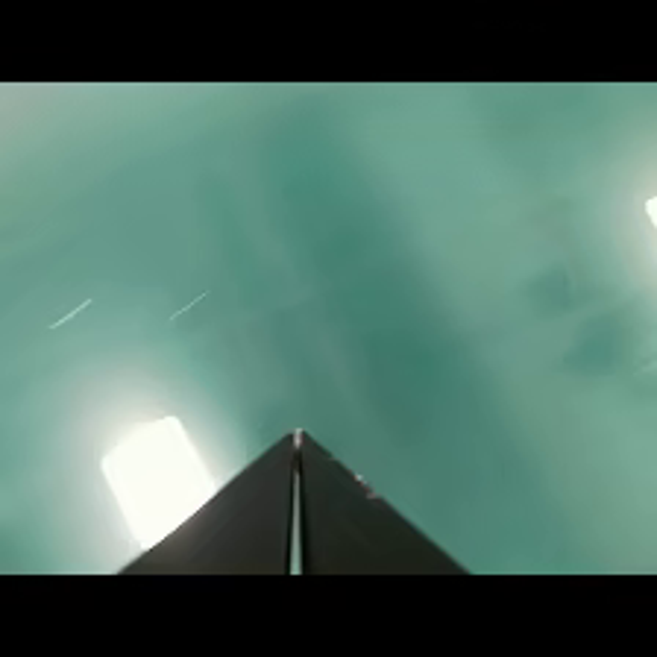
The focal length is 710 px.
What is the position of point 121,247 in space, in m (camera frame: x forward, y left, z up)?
(0.454, 0.119, 0.059)

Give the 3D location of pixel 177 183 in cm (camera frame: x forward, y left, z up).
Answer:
(46.2, 8.5, 10.3)

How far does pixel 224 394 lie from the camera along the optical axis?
441 millimetres

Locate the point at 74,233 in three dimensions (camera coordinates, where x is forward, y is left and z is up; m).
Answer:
(0.455, 0.149, 0.069)

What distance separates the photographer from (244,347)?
445 millimetres

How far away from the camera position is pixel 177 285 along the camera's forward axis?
451mm

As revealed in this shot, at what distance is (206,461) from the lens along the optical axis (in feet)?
1.426

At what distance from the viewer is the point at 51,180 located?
0.460 meters

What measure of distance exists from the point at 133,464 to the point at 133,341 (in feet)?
0.252

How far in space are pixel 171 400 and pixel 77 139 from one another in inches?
7.27

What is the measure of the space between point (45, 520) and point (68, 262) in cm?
16.2

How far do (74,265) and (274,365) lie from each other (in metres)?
0.143

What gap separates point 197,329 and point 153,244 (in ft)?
0.207

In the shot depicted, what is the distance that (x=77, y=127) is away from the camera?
18.36 inches

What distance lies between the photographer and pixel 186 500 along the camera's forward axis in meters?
0.432

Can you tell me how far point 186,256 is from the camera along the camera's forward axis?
17.87 inches

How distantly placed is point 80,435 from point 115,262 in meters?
0.112

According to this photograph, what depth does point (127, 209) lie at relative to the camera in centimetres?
45.8
